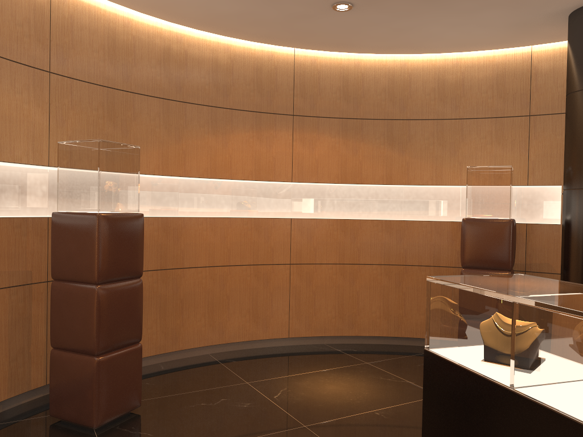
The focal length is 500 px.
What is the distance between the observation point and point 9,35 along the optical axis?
12.1 ft

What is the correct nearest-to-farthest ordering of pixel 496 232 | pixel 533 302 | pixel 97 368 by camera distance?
1. pixel 533 302
2. pixel 97 368
3. pixel 496 232

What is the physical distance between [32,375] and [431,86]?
15.9 ft

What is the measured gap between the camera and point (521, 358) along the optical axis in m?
1.97

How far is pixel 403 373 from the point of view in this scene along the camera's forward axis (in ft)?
15.8

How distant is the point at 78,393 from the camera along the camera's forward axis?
3.46 m

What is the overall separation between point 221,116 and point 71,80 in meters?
1.56

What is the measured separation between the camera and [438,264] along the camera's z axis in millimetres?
5727

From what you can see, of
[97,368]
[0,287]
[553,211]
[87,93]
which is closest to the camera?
[97,368]

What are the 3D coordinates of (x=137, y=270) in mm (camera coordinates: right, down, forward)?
(-1139, 385, 3733)

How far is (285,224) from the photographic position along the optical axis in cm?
563

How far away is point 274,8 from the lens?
14.5 ft

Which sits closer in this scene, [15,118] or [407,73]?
[15,118]

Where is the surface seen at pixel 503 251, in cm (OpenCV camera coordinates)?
(198, 31, 472)

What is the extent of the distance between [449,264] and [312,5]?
3.15 meters

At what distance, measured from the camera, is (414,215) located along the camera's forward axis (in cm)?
577

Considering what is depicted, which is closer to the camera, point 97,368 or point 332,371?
point 97,368

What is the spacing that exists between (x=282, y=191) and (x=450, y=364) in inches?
137

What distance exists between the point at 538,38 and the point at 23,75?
15.5 ft

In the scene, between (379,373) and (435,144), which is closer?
(379,373)

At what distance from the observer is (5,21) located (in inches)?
143

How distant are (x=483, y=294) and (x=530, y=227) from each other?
3641mm

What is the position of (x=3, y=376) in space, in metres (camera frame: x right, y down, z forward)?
(-2.11, 1.16, 3.70)
